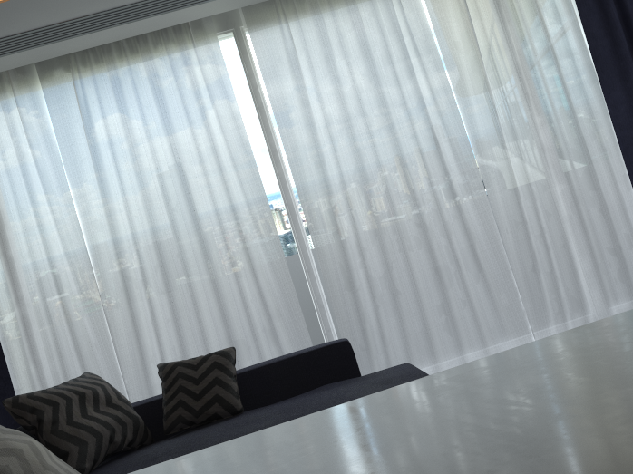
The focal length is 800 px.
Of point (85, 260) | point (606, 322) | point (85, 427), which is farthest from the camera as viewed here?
point (85, 260)

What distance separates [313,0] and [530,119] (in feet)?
5.04

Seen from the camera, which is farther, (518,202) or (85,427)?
(518,202)

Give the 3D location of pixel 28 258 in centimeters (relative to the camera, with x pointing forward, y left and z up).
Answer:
(482, 170, -13)

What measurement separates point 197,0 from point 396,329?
7.36ft

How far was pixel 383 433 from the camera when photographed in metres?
0.51

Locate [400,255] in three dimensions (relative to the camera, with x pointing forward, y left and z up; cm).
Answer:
(485, -51, -11)

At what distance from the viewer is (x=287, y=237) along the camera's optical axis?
4977mm

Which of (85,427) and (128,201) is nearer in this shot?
(85,427)

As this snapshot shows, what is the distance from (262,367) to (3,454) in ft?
5.17

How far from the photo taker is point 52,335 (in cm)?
477

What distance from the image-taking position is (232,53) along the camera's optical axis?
5.03m

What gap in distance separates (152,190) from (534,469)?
466 cm

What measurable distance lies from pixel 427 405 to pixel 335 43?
4.57 m

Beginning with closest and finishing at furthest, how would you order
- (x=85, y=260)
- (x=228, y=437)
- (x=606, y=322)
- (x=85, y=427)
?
1. (x=606, y=322)
2. (x=228, y=437)
3. (x=85, y=427)
4. (x=85, y=260)

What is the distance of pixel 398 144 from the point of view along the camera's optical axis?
4.84 meters

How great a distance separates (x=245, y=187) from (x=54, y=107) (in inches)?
49.0

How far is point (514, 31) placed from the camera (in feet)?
16.3

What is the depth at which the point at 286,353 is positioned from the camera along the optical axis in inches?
189

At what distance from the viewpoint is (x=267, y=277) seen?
4.88m

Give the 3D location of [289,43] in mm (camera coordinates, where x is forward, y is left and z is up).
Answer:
(4860, 163, 1182)

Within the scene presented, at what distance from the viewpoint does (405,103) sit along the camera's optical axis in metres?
4.88

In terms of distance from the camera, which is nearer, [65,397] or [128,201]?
[65,397]
